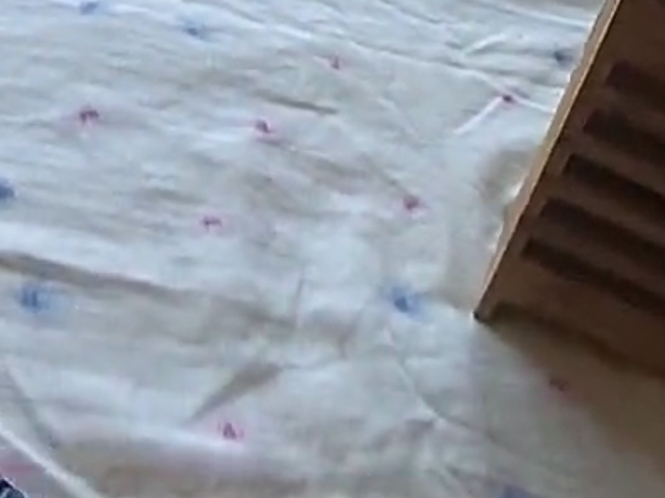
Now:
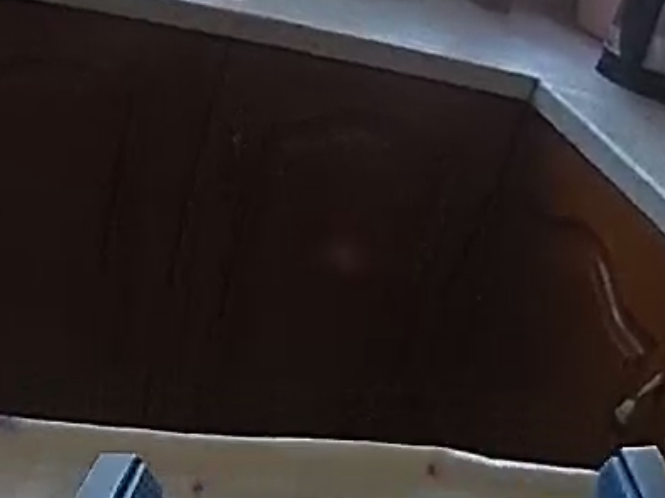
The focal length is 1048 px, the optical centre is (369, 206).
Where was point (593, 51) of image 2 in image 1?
out of view
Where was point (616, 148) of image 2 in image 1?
out of view
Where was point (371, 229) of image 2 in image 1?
out of view
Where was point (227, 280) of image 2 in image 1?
out of view
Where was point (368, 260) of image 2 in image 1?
out of view
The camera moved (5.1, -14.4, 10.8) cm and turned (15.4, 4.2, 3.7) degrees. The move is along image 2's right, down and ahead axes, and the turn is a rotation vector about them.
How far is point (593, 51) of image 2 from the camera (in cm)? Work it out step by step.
Match in image 1: out of view, so can't triangulate
Estimated depth ≈ 147.9 cm
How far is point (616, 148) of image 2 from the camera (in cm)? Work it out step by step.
Match in image 1: out of view, so can't triangulate
Estimated depth ≈ 103.8 cm
